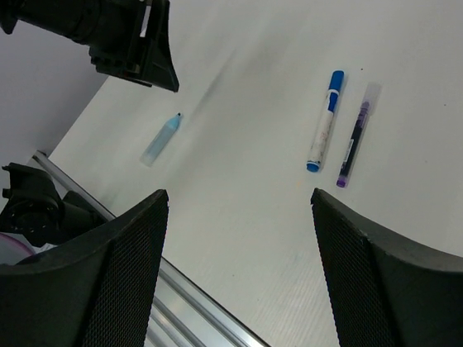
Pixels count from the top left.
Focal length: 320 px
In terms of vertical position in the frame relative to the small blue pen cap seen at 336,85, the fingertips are further down.
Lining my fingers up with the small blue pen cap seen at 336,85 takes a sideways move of 0.12 m right.
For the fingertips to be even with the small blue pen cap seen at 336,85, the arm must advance 0.26 m.
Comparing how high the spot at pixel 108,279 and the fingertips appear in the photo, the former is lower.
